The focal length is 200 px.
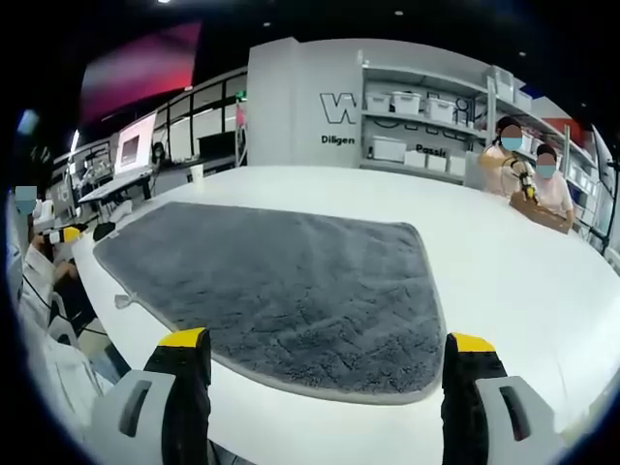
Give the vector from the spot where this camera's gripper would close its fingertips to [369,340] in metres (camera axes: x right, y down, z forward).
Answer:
(0.031, 0.033, 0.035)

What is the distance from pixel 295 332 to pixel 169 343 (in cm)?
11.7

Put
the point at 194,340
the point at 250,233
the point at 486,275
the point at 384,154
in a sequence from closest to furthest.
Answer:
the point at 194,340, the point at 486,275, the point at 250,233, the point at 384,154

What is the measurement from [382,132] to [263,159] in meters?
1.752

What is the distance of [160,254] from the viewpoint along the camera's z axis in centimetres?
27.7

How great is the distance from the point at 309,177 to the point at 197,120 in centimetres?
444.7

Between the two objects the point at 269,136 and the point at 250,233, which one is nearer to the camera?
the point at 250,233

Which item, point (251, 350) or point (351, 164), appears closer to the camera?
point (251, 350)

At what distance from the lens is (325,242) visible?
1.062 ft

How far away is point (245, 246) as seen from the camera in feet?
1.013

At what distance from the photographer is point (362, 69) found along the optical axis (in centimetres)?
158.0

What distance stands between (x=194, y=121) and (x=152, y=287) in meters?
4.984

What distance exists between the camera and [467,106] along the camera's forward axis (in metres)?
1.795

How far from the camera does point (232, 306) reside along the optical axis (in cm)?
19.6

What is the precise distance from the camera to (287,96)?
2376mm

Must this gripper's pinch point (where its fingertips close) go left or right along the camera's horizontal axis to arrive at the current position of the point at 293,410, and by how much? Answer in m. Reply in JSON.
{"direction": "left", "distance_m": 0.031}

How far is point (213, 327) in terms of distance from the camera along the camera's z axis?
16.8 centimetres

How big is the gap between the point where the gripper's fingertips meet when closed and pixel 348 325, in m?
0.058

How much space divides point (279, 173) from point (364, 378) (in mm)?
938

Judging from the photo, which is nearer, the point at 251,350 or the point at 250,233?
the point at 251,350

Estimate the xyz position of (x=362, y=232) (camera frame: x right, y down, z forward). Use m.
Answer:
(0.074, -0.016, 0.358)

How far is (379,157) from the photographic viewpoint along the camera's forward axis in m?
2.205

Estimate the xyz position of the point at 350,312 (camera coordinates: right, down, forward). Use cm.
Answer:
(2.9, 7.1, 19.5)

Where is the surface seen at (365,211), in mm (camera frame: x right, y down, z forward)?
(103, -68, 465)

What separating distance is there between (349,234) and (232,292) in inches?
8.33

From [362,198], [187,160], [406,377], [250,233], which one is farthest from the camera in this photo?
[187,160]

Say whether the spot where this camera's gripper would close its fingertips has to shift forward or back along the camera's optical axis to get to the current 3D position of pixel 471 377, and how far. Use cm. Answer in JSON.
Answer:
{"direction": "back", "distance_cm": 7.5}
